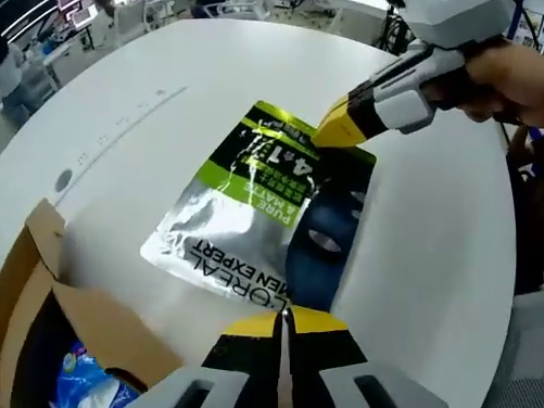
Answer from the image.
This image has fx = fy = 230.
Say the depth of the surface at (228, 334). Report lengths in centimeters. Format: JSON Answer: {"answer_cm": 7.6}
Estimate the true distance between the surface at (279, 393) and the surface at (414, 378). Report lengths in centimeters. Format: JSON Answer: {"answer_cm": 11.3}
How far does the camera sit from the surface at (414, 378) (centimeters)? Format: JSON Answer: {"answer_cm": 12.2}
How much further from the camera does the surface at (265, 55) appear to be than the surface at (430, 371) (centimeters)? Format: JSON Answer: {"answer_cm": 26.6}
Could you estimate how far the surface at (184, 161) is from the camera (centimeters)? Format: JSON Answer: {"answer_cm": 23.9}
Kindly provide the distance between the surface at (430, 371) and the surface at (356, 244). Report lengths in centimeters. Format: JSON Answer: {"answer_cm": 14.2}
